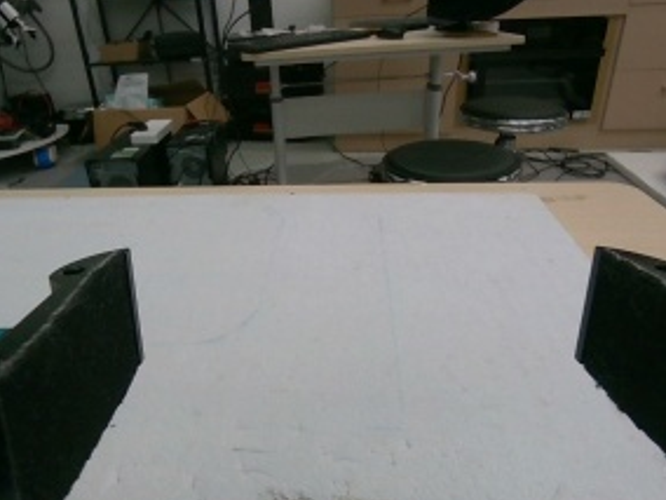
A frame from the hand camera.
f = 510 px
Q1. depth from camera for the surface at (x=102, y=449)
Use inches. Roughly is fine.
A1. 8

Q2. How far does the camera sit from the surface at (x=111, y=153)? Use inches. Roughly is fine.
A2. 63

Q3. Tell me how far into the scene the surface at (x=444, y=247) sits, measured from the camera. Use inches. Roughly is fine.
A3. 14

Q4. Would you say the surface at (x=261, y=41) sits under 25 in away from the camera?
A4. No.

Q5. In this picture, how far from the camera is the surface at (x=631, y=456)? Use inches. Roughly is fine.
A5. 8

